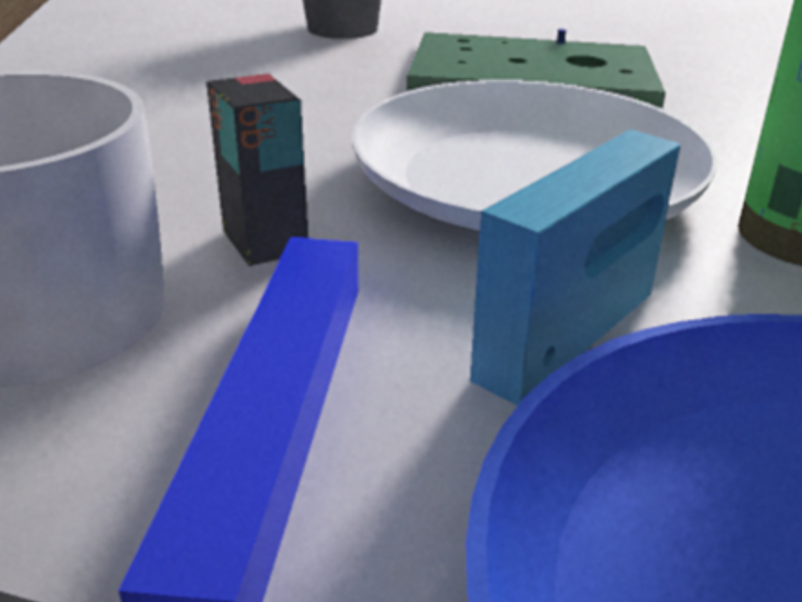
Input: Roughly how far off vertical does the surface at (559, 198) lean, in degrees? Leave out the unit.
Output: 90
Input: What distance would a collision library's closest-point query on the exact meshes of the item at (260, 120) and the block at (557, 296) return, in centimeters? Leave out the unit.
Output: 10
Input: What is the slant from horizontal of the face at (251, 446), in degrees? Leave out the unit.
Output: 0
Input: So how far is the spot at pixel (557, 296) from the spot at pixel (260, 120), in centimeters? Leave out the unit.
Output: 13
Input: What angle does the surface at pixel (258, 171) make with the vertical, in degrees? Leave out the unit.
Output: 0
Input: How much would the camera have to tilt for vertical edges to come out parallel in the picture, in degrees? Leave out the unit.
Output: 32
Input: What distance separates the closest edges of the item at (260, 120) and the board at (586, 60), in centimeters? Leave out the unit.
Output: 19
